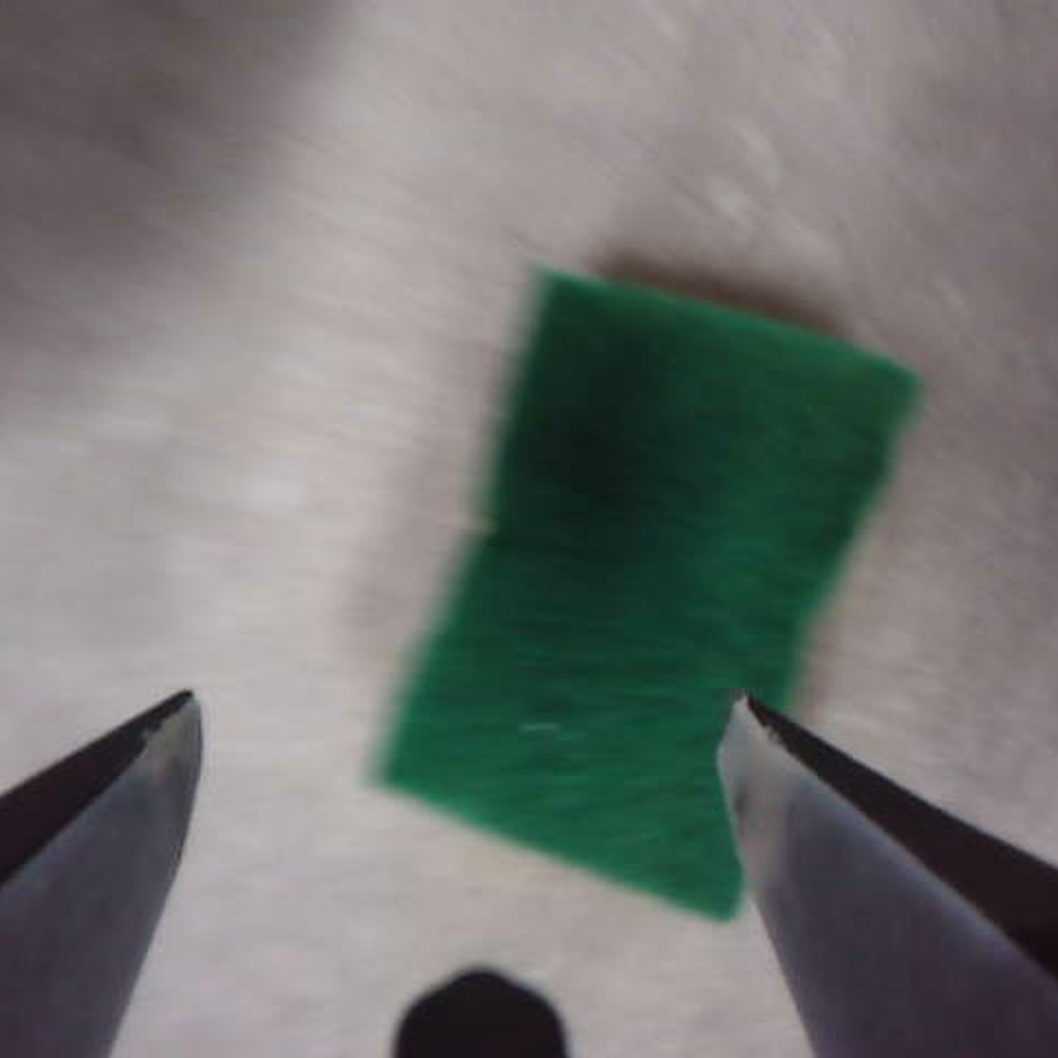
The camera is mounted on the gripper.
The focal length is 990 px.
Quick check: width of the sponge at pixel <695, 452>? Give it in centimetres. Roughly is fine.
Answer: About 6 cm, judging by the image.
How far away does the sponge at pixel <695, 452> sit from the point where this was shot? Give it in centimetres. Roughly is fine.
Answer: About 18 cm from the camera.
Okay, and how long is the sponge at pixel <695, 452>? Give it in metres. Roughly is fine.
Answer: 0.10 m or so.
